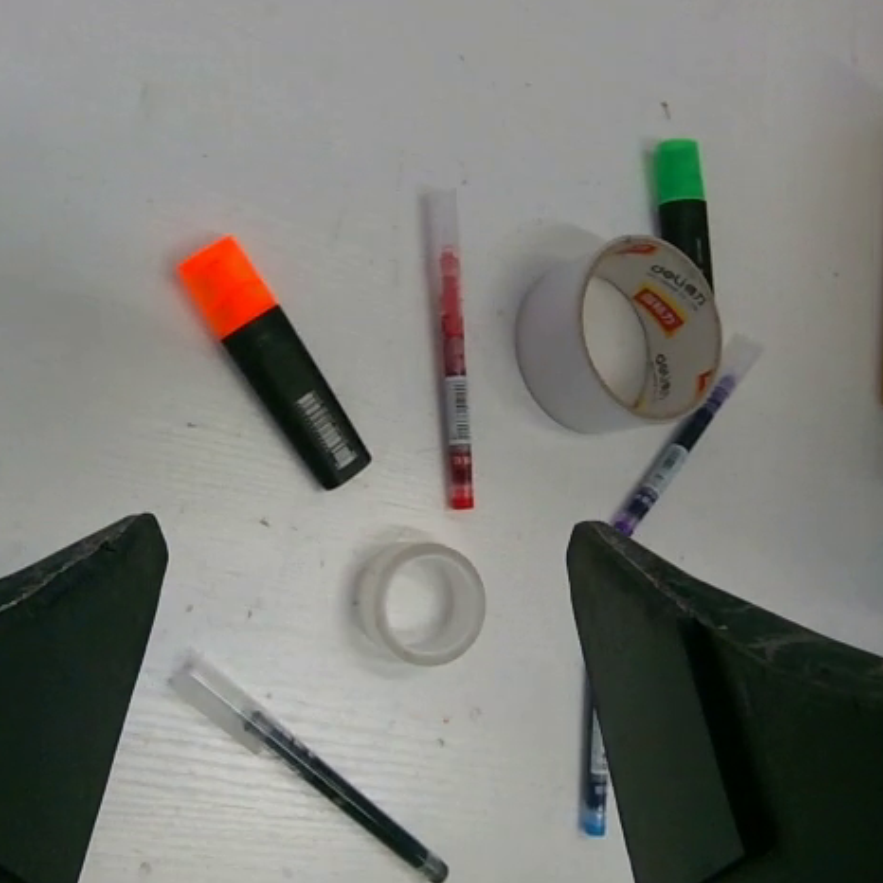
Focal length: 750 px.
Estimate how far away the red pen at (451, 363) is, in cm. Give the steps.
Real size ≈ 14.3 cm
Edge pixels: (440, 192), (461, 508)
Apparent size = √((461 − 440)² + (508 − 192)²) = 317 px
Distance = focal length × real size / apparent size = 750 × 14.3 / 317 = 33.8 cm
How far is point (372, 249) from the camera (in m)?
0.32
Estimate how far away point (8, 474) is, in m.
0.26
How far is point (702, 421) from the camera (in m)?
0.38
